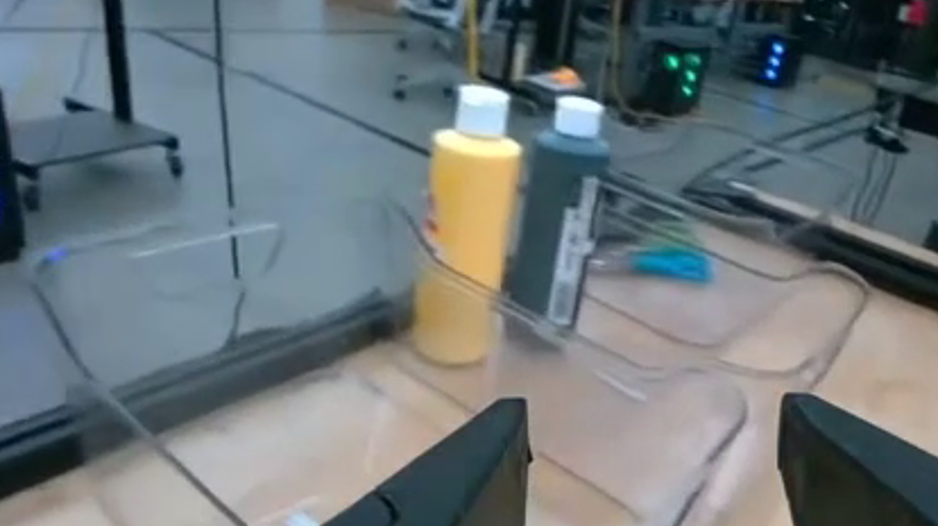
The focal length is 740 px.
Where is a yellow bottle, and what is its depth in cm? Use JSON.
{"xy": [474, 150], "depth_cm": 39.9}
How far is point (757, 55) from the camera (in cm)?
517.4
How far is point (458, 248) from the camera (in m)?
0.42
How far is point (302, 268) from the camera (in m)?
0.40
